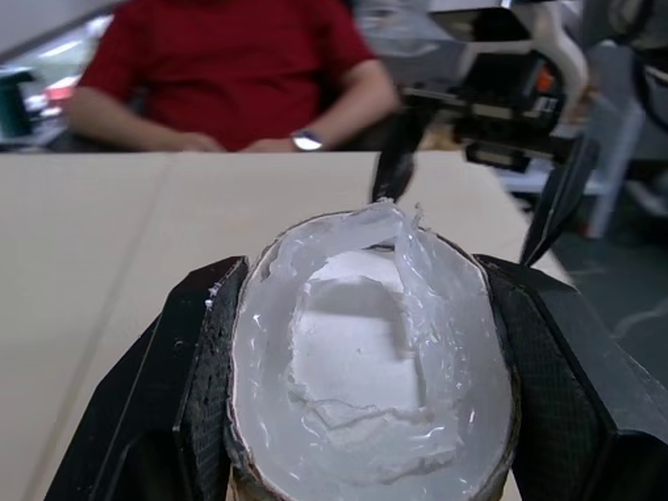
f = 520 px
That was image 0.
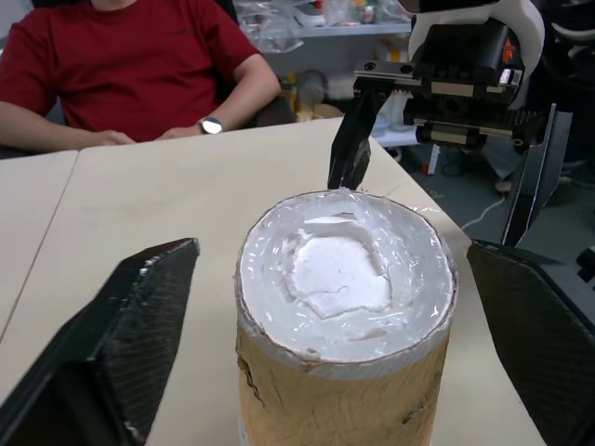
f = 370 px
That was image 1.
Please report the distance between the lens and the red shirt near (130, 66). About 0.832 meters
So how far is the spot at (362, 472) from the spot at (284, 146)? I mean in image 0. About 0.860 meters
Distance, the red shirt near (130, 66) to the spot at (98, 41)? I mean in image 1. About 0.085 meters
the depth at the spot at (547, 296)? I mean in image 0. About 0.077 meters
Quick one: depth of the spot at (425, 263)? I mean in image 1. About 0.086 meters
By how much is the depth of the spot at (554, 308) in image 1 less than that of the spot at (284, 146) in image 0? 0.833 meters
